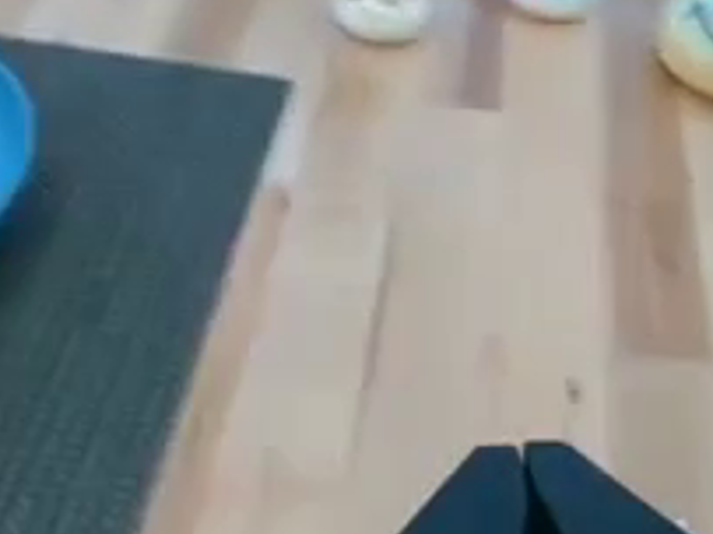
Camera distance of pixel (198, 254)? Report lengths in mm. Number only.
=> 456
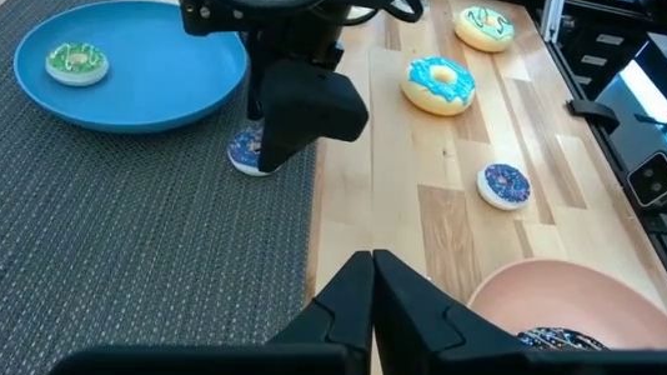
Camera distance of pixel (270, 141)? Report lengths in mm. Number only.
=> 293
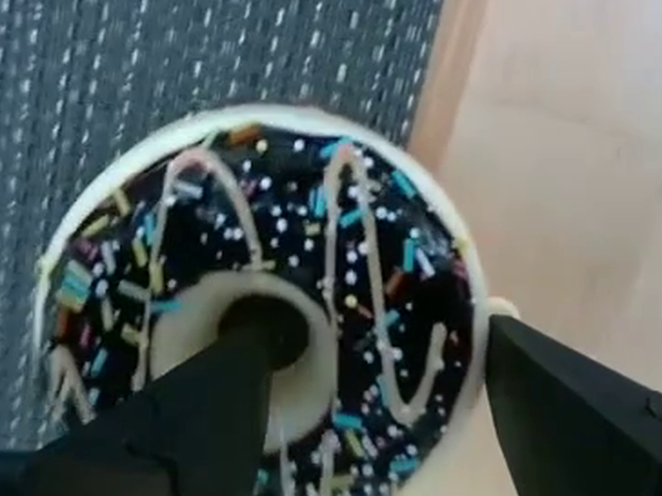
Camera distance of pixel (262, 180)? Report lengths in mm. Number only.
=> 100
